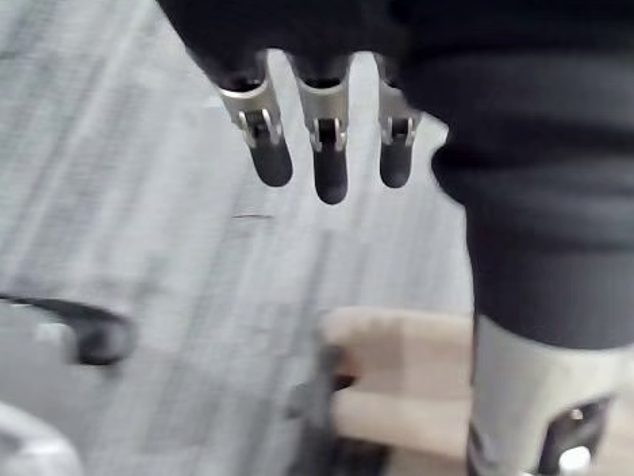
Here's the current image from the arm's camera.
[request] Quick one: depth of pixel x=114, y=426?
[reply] ~53.4 cm
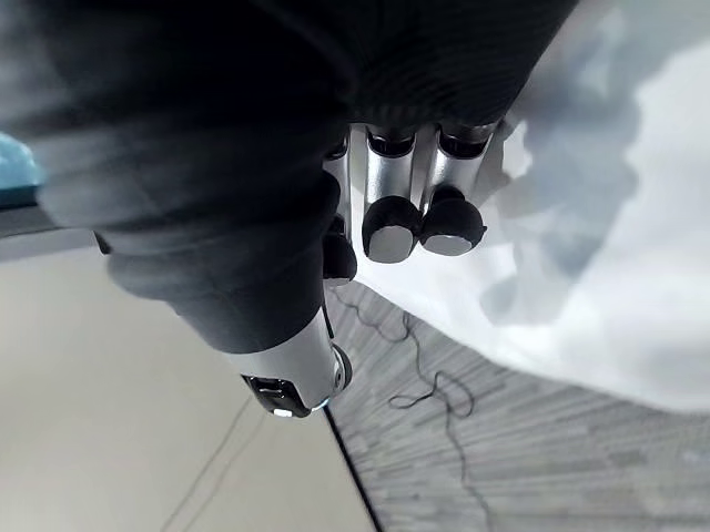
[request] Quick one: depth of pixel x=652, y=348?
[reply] ~13.6 cm
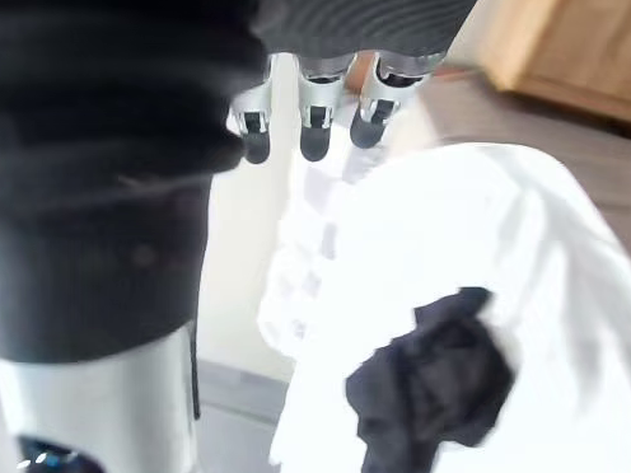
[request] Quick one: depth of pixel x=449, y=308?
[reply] ~45.3 cm
